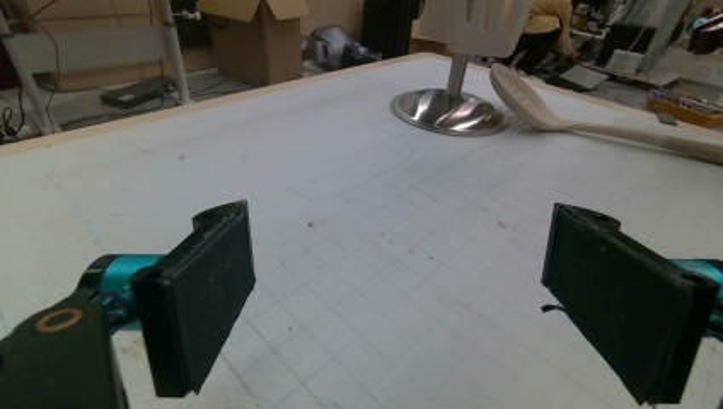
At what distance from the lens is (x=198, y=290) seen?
7.1cm

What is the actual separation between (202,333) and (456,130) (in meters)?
0.387

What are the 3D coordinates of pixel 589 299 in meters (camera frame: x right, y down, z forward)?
(0.050, 0.021, 0.082)

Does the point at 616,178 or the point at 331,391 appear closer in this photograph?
the point at 331,391

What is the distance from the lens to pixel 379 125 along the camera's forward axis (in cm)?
42.3

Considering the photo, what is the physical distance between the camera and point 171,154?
34.1 cm

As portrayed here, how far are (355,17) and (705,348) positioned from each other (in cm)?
317.4

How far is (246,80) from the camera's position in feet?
7.599

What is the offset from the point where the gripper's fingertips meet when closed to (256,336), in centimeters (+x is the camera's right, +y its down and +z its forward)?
(-6.5, 6.2, 8.0)

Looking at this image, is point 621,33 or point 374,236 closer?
point 374,236

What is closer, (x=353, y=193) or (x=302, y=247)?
(x=302, y=247)

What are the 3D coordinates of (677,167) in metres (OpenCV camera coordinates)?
(0.334, -0.038, 0.388)

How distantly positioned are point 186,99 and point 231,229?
2.079 meters

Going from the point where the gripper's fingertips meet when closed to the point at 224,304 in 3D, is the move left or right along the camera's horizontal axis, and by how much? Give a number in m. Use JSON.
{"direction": "left", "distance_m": 0.040}

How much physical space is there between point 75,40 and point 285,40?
39.92 inches

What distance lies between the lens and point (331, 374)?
180 millimetres

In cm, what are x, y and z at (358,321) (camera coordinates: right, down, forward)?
(-0.2, 6.5, 20.6)

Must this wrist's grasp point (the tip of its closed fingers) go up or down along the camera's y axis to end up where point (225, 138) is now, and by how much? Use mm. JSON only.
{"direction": "up", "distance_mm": 73}

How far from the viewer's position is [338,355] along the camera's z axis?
18.8cm

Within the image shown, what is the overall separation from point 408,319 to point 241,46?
2.349 meters

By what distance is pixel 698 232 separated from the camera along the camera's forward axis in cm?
29.5

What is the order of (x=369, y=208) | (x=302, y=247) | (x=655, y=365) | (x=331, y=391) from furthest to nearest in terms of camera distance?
(x=369, y=208) > (x=302, y=247) > (x=331, y=391) > (x=655, y=365)

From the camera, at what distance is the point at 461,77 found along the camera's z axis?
456mm

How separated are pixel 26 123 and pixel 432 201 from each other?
6.669 ft

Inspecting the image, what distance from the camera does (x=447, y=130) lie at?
1.365 ft

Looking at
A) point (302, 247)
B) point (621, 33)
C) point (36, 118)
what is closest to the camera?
point (302, 247)

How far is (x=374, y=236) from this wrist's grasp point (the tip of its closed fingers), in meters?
0.153
